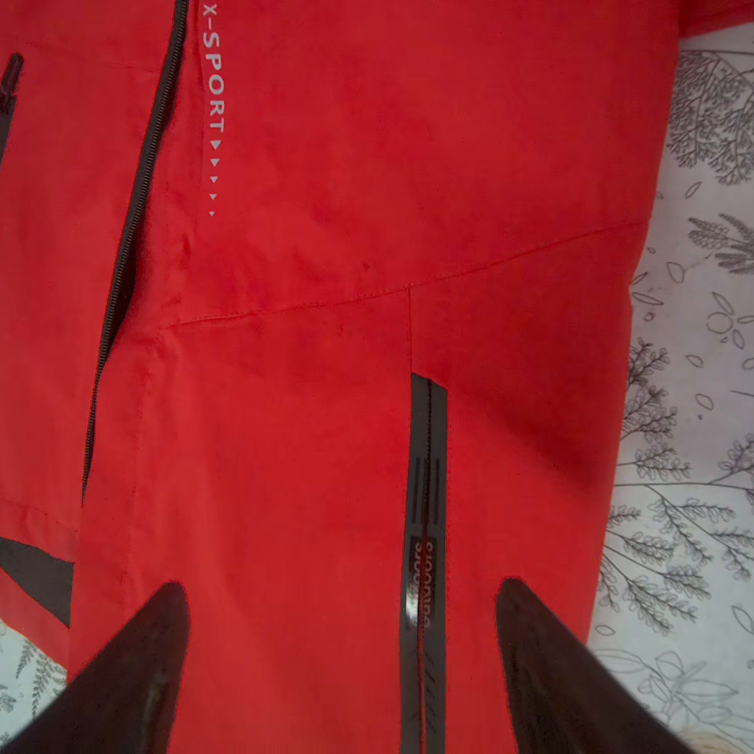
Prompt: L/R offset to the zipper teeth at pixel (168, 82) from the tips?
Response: left: 3.4 inches

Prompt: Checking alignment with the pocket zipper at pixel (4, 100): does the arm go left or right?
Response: left

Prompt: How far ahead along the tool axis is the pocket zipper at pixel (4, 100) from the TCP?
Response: 9.7 inches

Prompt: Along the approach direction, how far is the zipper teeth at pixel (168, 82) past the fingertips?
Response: 7.2 inches

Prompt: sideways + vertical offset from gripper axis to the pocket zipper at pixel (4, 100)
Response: left: 8.5 inches, up: 4.4 inches

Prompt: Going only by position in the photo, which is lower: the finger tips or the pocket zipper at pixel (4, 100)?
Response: the finger tips

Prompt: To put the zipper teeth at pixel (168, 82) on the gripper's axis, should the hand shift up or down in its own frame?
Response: up

